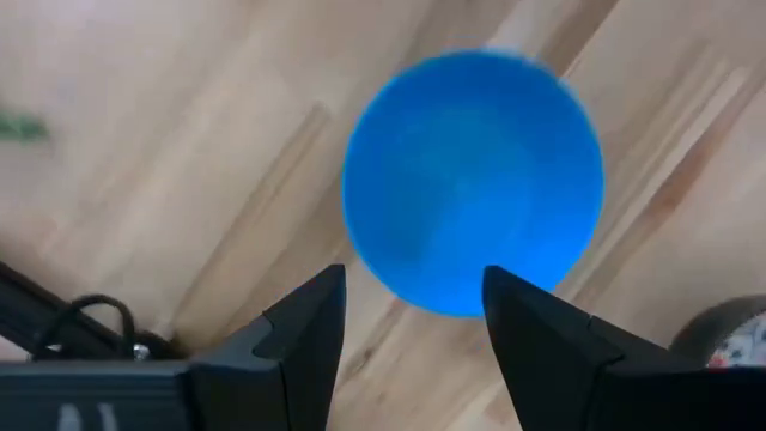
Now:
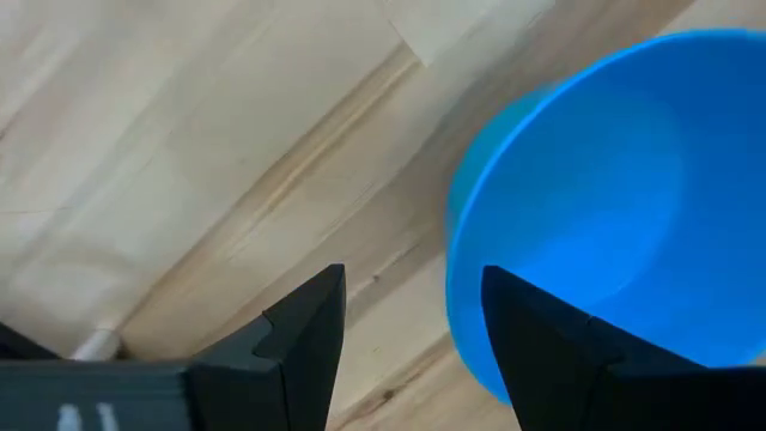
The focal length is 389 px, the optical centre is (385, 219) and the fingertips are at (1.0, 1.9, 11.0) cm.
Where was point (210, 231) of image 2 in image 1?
[223, 239]
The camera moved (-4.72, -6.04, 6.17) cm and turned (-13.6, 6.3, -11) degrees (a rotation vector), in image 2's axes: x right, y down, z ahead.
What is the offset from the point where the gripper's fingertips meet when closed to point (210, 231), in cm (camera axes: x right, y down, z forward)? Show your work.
Match in image 1: (223, 239)
Lens distortion: small
Corrected for the turn = (223, 239) rotated by (13.6, -6.3, 11) degrees = (173, 106)
Shift in y = 106 - 231 = -125 px
Pixels from centre = 106 - 219 = -113 px
Depth = (focal length · move down - pixels from centre · move ahead) / shift = (389 · (-6.04) - (-113) · 6.17) / (-125) = (-2349.56 - (-697.21)) / (-125) = -1652.35 / (-125) = 13.2 cm
Right of the camera = (x - centre x) · depth / focal length = (210 - 385) · 13.2 / 389 = -5.9 cm
Down from the camera = (y - centre y) · depth / focal length = (231 - 219) · 13.2 / 389 = 0.4 cm
From the fingertips = (right, down, depth) - fingertips = (-5.9, 0.4, 13.2) - (1.0, 1.9, 11.0) = (-6.9, -1.5, 2.2) cm
Between the fingers? no
